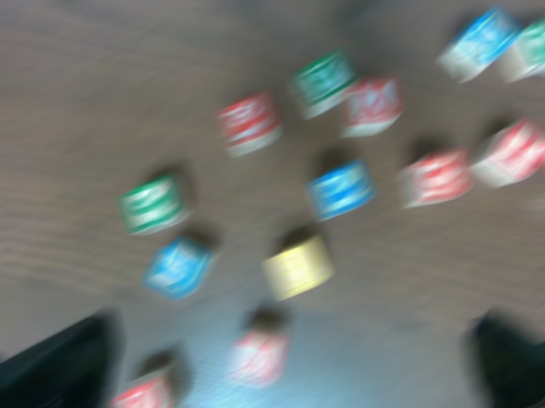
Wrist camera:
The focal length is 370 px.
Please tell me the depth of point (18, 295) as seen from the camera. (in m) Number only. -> 0.299
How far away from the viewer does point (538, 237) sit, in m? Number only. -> 0.281
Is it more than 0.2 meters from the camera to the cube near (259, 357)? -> Yep.
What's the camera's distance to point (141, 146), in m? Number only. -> 0.306
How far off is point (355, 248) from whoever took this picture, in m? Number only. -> 0.288
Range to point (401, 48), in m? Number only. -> 0.302
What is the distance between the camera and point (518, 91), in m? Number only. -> 0.293
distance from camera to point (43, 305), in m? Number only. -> 0.297
